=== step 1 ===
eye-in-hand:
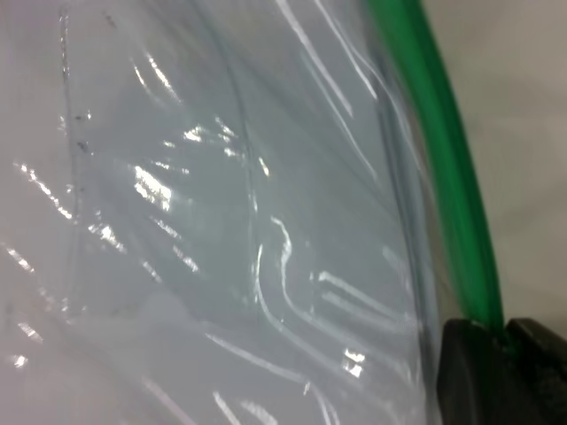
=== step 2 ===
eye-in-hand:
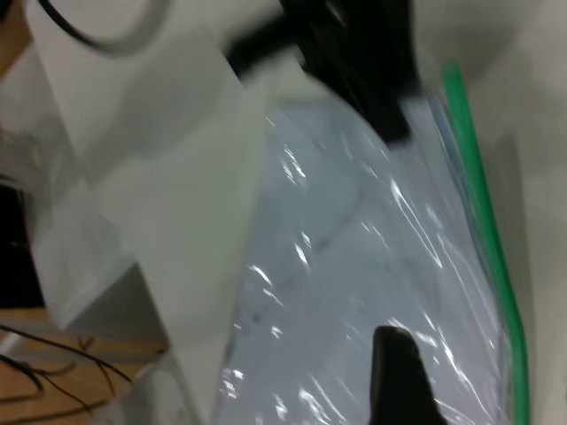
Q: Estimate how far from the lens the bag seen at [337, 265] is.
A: 0.403 m
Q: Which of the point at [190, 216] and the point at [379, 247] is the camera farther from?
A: the point at [190, 216]
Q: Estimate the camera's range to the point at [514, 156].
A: 0.345 m
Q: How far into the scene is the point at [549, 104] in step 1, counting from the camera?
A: 0.159 m
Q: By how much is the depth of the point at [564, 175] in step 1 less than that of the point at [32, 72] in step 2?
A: 1.067 m
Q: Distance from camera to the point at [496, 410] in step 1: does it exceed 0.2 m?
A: nope
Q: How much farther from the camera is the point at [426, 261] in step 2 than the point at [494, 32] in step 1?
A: 0.196 m
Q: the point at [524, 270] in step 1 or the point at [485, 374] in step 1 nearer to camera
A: the point at [485, 374] in step 1
